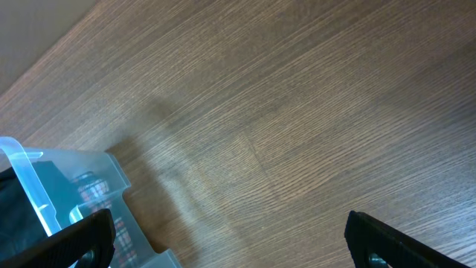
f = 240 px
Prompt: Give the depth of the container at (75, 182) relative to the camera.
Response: 29.1 centimetres.

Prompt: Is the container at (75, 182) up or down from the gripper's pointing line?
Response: Down.

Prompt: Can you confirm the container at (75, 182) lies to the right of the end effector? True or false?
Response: False.

